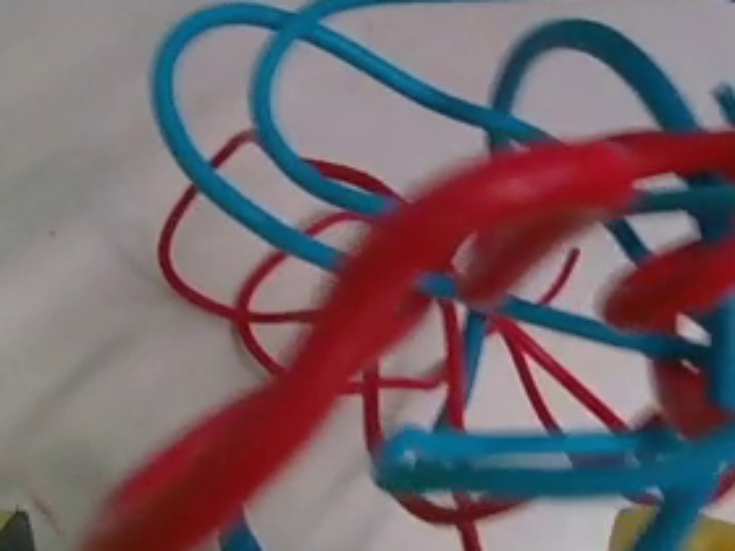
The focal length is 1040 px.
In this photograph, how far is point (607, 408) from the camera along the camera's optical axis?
0.192 m

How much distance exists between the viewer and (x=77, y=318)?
0.148m

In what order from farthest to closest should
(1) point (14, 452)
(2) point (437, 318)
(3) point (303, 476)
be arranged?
(2) point (437, 318)
(3) point (303, 476)
(1) point (14, 452)

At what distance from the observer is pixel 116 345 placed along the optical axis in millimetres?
149

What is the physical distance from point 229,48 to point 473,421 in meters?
0.080

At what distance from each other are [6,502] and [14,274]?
0.033 m

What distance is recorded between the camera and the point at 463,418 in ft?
0.569

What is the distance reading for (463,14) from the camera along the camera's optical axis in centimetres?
23.2

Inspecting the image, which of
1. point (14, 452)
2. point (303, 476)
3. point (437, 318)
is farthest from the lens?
point (437, 318)

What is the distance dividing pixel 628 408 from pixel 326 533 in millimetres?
71

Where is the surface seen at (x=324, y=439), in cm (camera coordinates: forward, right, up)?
(16.0, -0.7, -2.5)

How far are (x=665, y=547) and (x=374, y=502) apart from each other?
7.8cm

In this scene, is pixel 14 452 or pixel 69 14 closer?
pixel 14 452

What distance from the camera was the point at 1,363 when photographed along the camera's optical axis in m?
0.139

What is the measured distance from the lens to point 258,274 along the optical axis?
6.60 inches

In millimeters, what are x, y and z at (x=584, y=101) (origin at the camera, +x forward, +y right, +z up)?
(239, 50, 40)

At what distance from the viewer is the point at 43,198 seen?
155mm

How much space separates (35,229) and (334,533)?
0.063 metres

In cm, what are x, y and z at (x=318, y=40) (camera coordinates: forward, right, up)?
(19.8, -1.0, 4.6)

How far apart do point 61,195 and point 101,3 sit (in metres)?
0.043

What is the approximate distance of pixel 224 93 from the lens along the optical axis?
18.4 cm
